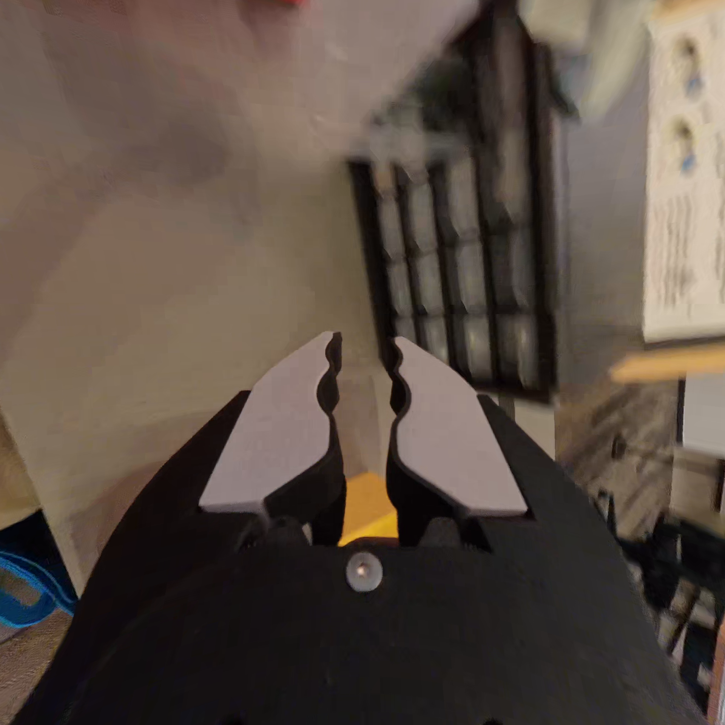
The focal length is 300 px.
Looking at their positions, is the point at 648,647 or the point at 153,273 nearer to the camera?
the point at 648,647

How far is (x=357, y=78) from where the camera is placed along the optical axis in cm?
34.1

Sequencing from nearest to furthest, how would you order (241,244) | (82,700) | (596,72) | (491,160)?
(82,700), (596,72), (491,160), (241,244)

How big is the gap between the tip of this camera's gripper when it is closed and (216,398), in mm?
211

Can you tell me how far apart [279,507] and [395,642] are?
0.103ft

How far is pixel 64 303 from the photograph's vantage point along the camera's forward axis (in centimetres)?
23.1

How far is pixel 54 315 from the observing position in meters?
0.228

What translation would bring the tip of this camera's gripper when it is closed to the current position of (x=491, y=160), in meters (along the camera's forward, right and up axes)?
(0.079, 0.094, 0.138)

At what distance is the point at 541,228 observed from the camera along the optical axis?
0.640ft

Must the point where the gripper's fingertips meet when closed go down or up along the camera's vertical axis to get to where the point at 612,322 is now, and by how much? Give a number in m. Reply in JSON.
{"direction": "up", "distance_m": 0.022}

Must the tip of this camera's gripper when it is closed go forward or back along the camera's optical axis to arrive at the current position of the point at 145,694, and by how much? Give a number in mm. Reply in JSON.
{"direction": "back", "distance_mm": 106}

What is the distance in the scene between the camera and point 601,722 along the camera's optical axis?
36 mm

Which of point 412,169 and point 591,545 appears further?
point 412,169

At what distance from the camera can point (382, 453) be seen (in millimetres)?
409

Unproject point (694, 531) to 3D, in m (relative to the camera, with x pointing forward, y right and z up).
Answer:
(2.033, 2.222, -1.127)

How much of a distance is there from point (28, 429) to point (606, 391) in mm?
3242

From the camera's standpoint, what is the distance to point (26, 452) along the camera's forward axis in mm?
226

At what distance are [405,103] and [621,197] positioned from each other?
0.189 metres

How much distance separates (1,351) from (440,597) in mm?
319

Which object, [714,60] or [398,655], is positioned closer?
[398,655]

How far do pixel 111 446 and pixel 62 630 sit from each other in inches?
37.03

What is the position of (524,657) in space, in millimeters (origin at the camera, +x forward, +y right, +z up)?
(41, 22, -40)

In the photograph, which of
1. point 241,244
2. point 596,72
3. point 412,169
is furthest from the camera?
point 241,244

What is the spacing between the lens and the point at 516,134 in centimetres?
19.6

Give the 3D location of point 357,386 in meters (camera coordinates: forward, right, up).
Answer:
(0.379, -0.006, -0.030)

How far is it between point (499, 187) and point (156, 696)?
28.0 centimetres

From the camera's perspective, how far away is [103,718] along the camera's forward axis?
0.118ft
